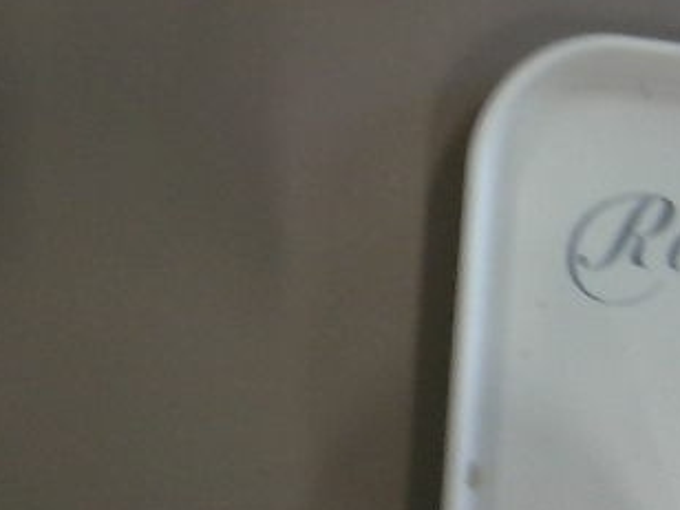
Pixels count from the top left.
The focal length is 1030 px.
Work out how far pixel (111, 237) is from the camera's viewpoint. Roughly is fine.
=> 246 millimetres
Work out how far pixel (259, 292) is from the camera's viewpoint. Roughly is fine.
=> 251 millimetres
Work out how far pixel (184, 314) is from the camera's viewpoint. Roughly is fine.
=> 249 millimetres
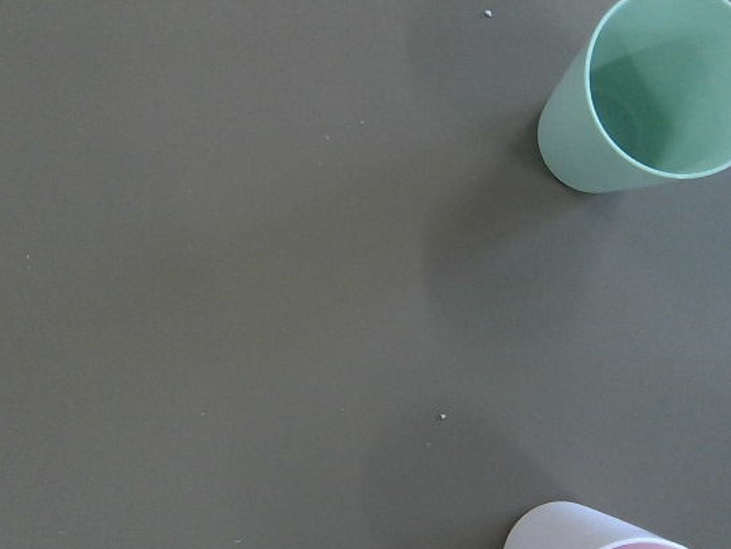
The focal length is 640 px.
Work out how far pixel (450, 283) is from the camera's viewpoint. Roughly is fine.
=> 308 millimetres
Work out how far pixel (466, 39) is from the camera's viewpoint. Roughly is fine.
=> 317 millimetres
Work out how far pixel (96, 472) is from the camera's viewpoint. Roughly is fine.
=> 291 millimetres
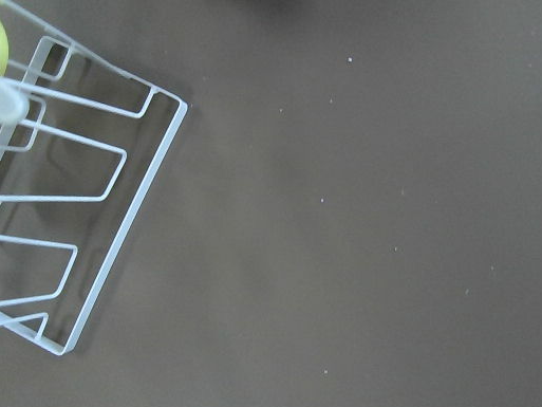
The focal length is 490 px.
Work out how far pixel (301, 300) is from the camera's viewpoint. Roughly is fine.
=> 373 millimetres
Work out how far pixel (489, 220) is from the camera's viewpoint. Roughly is fine.
=> 355 millimetres
Work out how far pixel (14, 240) is from the camera's viewpoint. Roughly is fine.
=> 365 millimetres
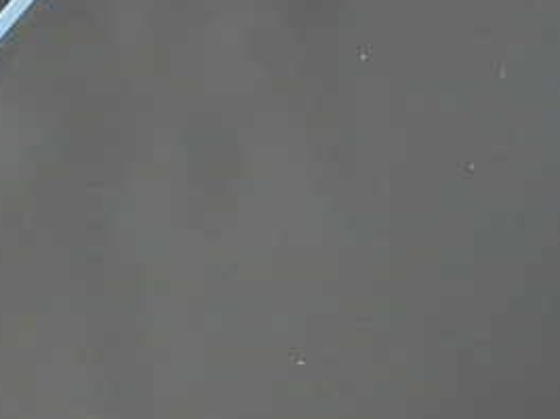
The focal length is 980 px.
Work out how far pixel (327, 350) is from the camera's viewpoint. Roughly is fine.
=> 405 millimetres
Work out how far pixel (523, 34) is from the camera's viewpoint. Roughly is fine.
=> 422 millimetres
Work out how far pixel (268, 333) is from the camera's viewpoint. Roughly is fine.
=> 406 millimetres
